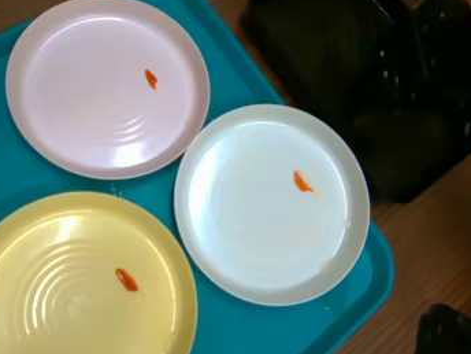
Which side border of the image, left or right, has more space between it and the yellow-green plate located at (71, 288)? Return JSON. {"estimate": "right"}
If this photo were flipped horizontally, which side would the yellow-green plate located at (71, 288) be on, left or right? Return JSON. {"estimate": "right"}
